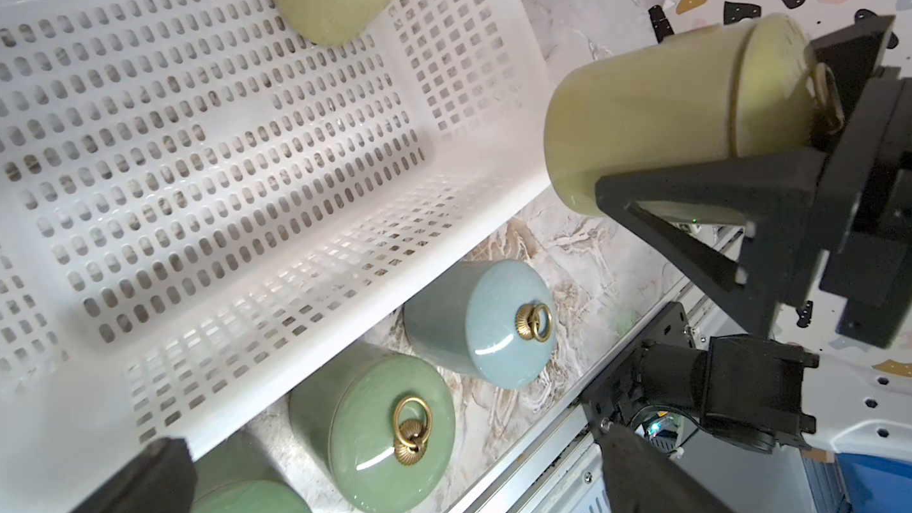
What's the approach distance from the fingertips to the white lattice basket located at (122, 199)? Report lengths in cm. Looks like 16.9 cm.
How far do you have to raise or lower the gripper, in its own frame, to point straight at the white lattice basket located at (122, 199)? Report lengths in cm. Shift 2.1 cm down.
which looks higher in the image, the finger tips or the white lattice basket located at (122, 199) In the image, the white lattice basket located at (122, 199) appears higher than the finger tips.
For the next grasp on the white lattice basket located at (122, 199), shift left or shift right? That's left.
